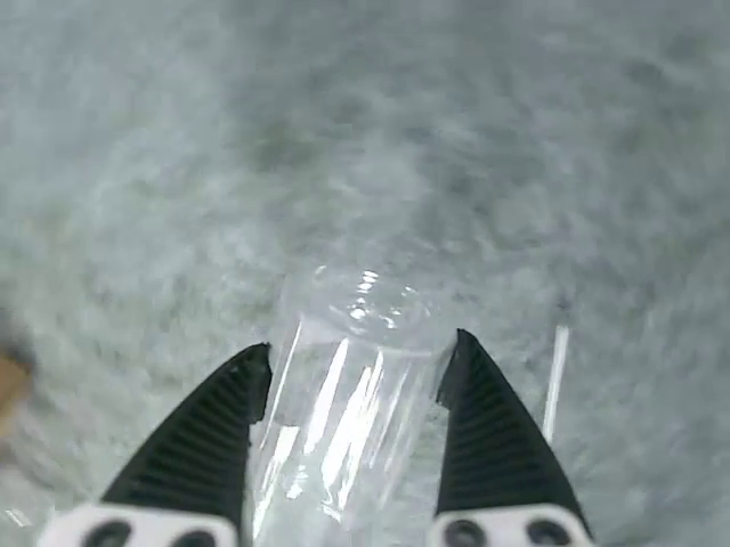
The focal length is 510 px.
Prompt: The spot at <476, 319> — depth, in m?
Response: Somewhere near 0.158 metres.

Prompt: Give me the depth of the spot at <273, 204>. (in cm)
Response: Its depth is about 14.7 centimetres.

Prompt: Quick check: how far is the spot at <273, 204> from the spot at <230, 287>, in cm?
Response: Straight line: 3.1 centimetres.

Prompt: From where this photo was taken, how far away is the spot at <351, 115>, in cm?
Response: It's about 13.6 centimetres away.

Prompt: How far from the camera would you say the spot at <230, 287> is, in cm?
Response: Approximately 15.8 centimetres.

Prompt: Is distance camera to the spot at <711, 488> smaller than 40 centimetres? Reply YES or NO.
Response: YES.

